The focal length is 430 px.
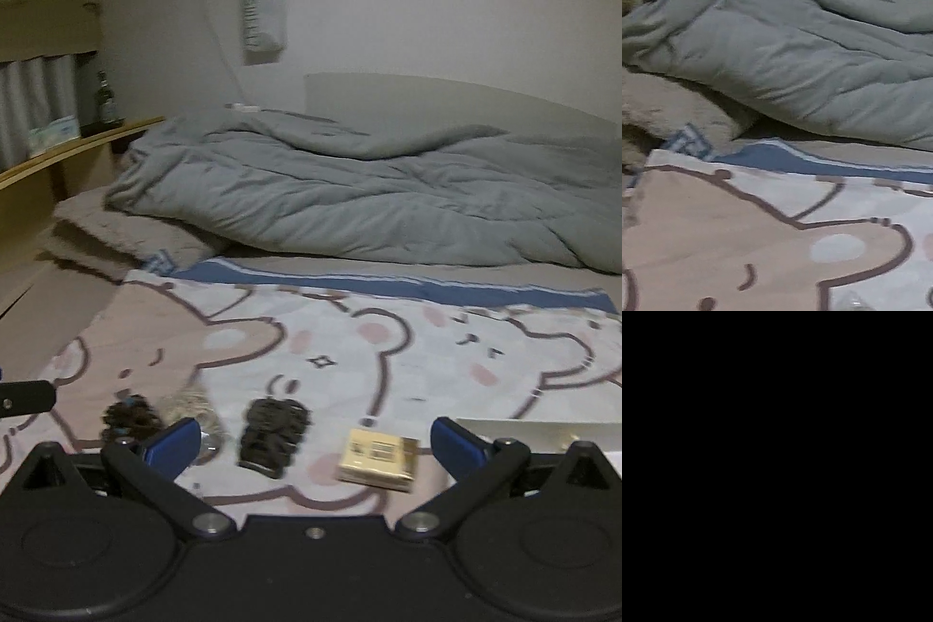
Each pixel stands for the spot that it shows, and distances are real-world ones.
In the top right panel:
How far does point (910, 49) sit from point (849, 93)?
262 mm

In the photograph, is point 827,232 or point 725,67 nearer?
point 827,232

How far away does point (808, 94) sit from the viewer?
70.7cm

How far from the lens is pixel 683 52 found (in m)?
0.65

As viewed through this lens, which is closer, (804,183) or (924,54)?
(804,183)

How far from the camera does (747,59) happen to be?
2.212ft

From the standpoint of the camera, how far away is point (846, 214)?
528 mm

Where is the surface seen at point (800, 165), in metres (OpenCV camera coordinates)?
(0.032, 0.015, 0.606)

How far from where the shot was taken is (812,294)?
41.8cm

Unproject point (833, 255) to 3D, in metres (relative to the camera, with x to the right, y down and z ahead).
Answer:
(0.063, 0.112, 0.468)

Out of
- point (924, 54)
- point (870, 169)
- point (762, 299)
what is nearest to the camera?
point (762, 299)

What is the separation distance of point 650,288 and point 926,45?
803mm

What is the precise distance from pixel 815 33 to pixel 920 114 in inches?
10.26

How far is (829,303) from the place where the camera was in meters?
0.41

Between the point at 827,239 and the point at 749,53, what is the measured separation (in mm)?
341

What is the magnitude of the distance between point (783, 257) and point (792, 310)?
0.08 m

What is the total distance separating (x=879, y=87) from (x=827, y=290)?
438 mm

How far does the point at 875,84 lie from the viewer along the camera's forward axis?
75.0 cm

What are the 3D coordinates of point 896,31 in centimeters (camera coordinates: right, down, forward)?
(27.6, -31.2, 98.5)

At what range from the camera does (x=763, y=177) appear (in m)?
0.57

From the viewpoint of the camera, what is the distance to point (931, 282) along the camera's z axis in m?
0.42

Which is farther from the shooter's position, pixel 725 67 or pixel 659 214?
pixel 725 67

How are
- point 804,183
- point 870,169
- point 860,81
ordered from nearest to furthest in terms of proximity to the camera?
1. point 804,183
2. point 870,169
3. point 860,81
